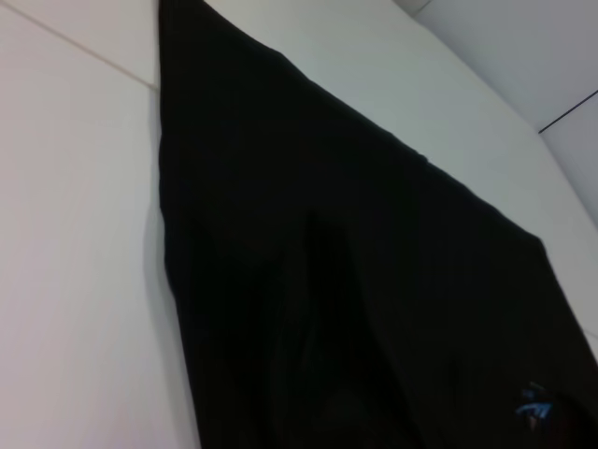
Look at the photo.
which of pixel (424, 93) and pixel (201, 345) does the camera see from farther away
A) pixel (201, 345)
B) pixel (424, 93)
B) pixel (424, 93)
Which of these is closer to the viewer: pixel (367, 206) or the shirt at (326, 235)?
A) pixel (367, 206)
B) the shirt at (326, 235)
B) the shirt at (326, 235)
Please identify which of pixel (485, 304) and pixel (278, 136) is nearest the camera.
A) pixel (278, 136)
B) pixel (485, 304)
A) pixel (278, 136)
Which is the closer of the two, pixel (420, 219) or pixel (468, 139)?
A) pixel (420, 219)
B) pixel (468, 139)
A) pixel (420, 219)
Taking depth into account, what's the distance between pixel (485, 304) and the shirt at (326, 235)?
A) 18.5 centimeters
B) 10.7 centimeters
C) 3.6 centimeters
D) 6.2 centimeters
A) 18.5 centimeters
